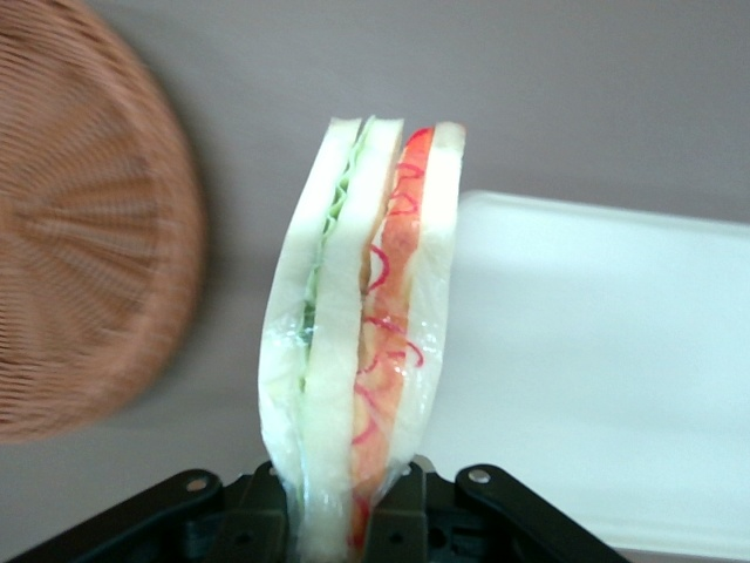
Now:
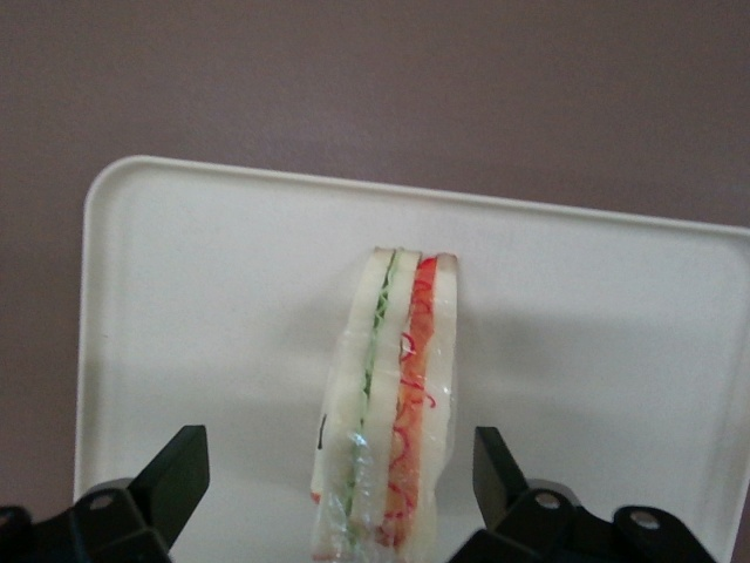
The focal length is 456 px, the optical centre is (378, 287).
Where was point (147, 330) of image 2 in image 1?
[464, 326]
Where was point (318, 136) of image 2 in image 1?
[617, 177]
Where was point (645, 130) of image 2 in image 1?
out of view
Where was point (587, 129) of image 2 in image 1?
out of view
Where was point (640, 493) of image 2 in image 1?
out of view
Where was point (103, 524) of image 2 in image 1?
on the gripper
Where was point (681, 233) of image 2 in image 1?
out of view
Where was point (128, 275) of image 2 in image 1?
[453, 284]
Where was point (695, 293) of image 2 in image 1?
out of view
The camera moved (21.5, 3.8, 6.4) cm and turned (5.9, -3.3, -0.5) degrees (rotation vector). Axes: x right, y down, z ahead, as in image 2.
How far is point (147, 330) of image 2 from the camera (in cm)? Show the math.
Same point in image 1: (464, 326)
Lens distortion: small
Corrected for the turn = (464, 326) rotated by (-5.9, 3.3, 0.5) degrees = (492, 376)
Parallax in x = 492 - 147 = 345 px
Pixels from centre = 492 - 378 = 114 px
Depth = (focal length * move right - pixels from centre * move ahead) / parallax = (456 * 21.5 - 114 * 6.4) / 345 = (9804 - 729.6) / 345 = 9074.4 / 345 = 26.3 cm
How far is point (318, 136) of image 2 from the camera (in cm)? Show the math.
Same point in image 1: (617, 177)
Lens distortion: small
Corrected for the turn = (617, 177) rotated by (-5.9, 3.3, 0.5) degrees = (647, 225)
Parallax in x = 647 - 318 = 329 px
Pixels from centre = 647 - 378 = 269 px
Depth = (focal length * move right - pixels from centre * move ahead) / parallax = (456 * 21.5 - 269 * 6.4) / 329 = (9804 - 1721.6) / 329 = 8082.4 / 329 = 24.6 cm
